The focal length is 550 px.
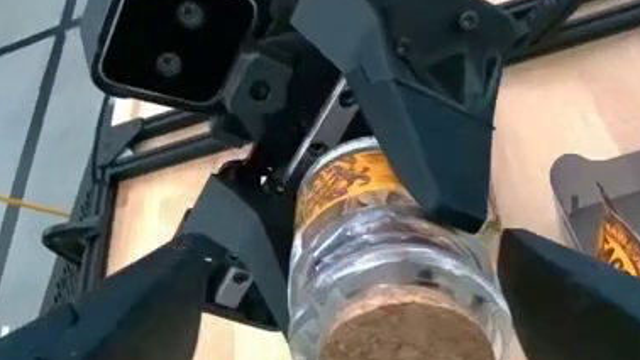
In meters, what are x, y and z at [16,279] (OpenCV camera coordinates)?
(-1.045, 0.343, 1.849)

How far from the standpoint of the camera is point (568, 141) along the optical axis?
0.509 metres

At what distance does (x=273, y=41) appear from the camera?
0.175m

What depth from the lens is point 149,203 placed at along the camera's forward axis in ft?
2.097

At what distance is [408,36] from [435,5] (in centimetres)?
1.1

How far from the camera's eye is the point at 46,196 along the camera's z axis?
2019mm

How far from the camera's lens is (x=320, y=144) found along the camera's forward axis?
0.179 m

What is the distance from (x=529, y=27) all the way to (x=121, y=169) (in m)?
0.487

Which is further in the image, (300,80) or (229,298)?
(229,298)

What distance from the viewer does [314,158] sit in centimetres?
17.9

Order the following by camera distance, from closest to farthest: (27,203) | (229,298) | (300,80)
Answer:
(300,80) < (229,298) < (27,203)

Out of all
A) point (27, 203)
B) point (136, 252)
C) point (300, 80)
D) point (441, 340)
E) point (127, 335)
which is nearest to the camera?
point (127, 335)

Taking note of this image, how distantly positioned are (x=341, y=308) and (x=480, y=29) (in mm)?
93

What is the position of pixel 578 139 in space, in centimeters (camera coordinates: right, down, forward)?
(23.5, -3.8, 50.7)

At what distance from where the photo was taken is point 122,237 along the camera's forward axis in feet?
2.050

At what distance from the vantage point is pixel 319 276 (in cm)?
9.5

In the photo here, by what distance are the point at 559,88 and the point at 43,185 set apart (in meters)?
2.004

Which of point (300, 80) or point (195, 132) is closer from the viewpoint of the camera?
point (300, 80)

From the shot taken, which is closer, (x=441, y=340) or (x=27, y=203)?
(x=441, y=340)

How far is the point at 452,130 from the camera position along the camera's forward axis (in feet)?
0.383

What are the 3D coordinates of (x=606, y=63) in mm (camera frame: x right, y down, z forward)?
(279, -114, 539)

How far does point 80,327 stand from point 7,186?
7.860ft

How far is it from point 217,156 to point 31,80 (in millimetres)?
2275
